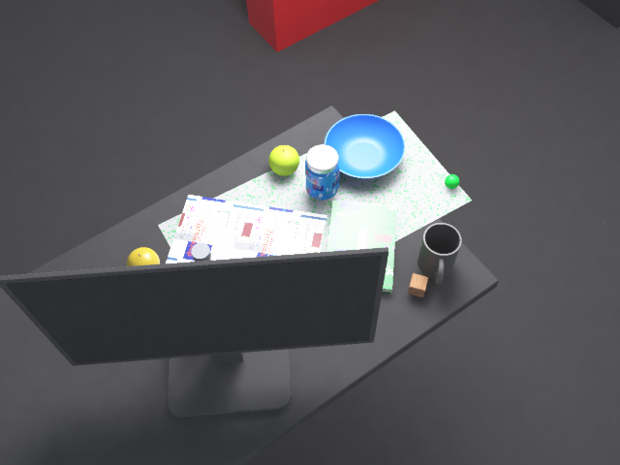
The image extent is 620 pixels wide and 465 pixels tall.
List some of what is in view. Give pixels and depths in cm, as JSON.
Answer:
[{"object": "monitor", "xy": [209, 320], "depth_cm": 104.8}, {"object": "jar", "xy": [322, 171], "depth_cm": 134.2}]

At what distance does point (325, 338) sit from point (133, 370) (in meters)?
0.37

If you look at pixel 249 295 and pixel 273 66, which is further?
pixel 273 66

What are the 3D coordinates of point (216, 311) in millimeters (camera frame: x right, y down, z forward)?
(-140, 118, 1023)

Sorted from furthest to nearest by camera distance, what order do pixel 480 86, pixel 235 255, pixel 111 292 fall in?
pixel 480 86 > pixel 235 255 > pixel 111 292

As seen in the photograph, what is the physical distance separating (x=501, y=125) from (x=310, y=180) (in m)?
1.41

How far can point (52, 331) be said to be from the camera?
1041mm

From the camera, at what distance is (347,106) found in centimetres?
262.2

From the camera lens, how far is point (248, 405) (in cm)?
119.9

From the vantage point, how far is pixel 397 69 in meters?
2.71

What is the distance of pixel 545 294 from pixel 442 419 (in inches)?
21.54

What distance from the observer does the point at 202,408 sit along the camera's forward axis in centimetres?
119.7

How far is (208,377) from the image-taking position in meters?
1.23

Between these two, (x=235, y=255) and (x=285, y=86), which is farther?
(x=285, y=86)

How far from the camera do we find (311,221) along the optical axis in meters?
1.40

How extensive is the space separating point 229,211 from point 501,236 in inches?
47.69

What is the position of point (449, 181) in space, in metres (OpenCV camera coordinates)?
(0.290, -0.105, 1.415)

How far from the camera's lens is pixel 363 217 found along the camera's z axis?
1.39 metres
